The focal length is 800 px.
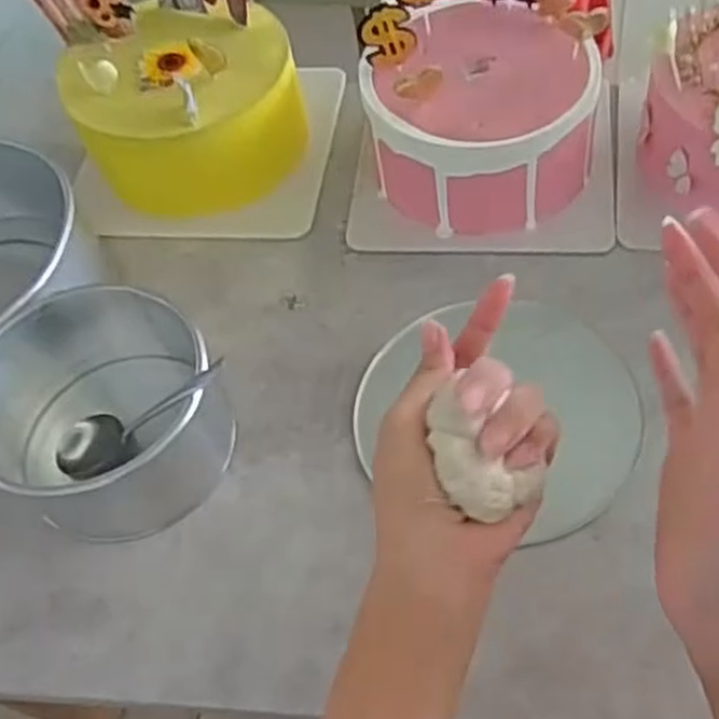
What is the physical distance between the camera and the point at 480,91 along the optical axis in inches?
23.41

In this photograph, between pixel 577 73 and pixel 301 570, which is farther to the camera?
pixel 577 73

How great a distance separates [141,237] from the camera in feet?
2.234

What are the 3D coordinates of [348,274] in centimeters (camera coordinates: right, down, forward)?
(-0.6, -6.4, 62.9)

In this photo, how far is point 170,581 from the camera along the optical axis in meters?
0.504

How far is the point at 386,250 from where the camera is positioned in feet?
2.090

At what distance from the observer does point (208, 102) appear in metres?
0.624

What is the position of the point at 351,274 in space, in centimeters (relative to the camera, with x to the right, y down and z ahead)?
(-0.3, -6.4, 62.8)

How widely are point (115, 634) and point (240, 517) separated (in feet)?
0.324

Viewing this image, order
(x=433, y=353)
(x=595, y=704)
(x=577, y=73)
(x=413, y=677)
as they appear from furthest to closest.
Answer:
(x=577, y=73), (x=595, y=704), (x=433, y=353), (x=413, y=677)

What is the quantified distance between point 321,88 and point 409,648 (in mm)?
571

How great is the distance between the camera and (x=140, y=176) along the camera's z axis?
25.16 inches

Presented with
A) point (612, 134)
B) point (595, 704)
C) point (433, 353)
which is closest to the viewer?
point (433, 353)

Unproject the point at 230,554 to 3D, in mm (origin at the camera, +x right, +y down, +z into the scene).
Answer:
(-79, 122, 505)

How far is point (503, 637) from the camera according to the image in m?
0.456

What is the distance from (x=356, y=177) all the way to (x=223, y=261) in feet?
0.427

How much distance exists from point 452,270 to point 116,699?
1.205 feet

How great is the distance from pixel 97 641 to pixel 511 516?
300 millimetres

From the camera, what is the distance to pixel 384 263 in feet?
2.064

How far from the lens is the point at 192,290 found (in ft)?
2.106

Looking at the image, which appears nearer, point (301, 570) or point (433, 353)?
point (433, 353)

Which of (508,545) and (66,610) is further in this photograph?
(66,610)

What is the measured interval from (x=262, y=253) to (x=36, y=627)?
31.4 cm
